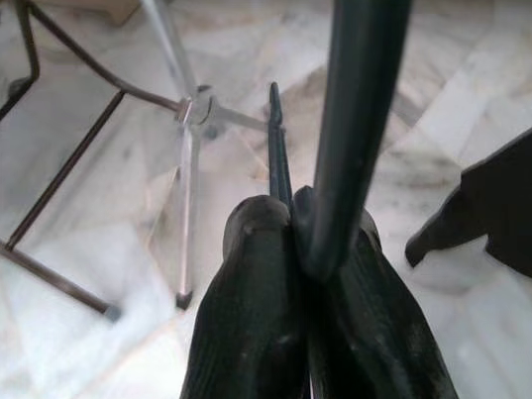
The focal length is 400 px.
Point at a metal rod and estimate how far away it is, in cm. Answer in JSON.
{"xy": [106, 114], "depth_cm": 83.7}
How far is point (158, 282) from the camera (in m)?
0.739
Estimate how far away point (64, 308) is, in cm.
73.4
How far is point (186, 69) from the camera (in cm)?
54.6
